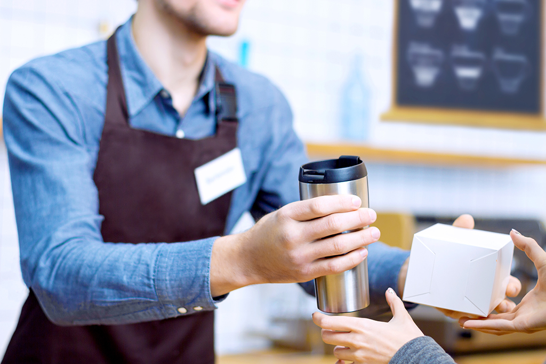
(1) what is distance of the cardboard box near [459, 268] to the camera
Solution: Approximately 0.828 m
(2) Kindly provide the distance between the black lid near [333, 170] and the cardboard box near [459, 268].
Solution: Approximately 0.202 m
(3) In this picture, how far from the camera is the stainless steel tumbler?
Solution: Approximately 0.763 m
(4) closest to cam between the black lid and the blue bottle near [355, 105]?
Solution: The black lid
